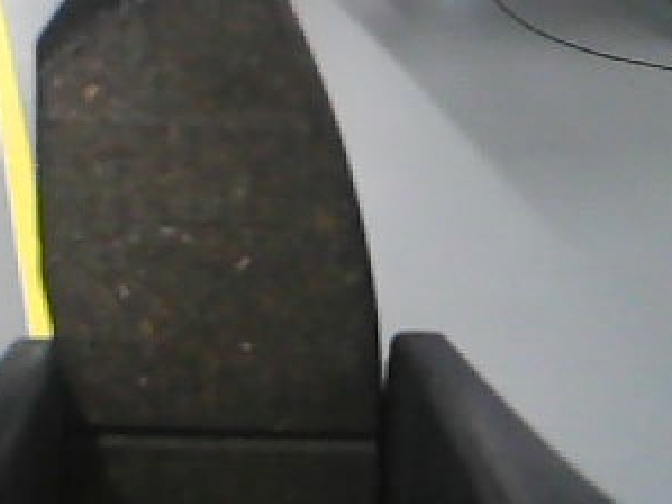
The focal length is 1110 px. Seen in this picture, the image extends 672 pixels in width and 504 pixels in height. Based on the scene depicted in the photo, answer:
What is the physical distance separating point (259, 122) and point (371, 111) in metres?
2.501

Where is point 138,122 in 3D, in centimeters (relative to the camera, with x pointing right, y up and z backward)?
(-2.1, 1.4, -11.7)

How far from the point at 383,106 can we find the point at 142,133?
8.267 feet

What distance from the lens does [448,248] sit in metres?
2.104

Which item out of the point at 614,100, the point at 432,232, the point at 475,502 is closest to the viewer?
the point at 475,502

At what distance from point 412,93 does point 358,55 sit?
26.4 centimetres

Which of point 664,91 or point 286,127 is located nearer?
point 286,127

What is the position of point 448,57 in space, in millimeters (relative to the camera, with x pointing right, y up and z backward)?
(294, 507, -2896)

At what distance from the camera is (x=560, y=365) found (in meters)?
1.838

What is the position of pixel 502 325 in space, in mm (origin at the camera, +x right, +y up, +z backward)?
(275, -120, -1915)

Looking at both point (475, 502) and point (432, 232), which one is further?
point (432, 232)

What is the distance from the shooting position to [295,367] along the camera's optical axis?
0.383 ft

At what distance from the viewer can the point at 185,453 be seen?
11.6 centimetres

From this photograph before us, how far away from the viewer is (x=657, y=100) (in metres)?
2.734

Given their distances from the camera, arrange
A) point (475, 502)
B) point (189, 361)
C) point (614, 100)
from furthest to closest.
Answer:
point (614, 100)
point (189, 361)
point (475, 502)

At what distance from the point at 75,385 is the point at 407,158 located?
7.569 ft

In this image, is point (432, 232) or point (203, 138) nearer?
point (203, 138)

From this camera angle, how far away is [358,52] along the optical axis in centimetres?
289.3

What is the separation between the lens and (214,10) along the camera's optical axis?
0.386 feet

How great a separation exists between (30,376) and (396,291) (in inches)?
73.58

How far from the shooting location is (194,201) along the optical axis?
0.117m

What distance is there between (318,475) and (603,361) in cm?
179.6

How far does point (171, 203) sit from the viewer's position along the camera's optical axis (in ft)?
0.383
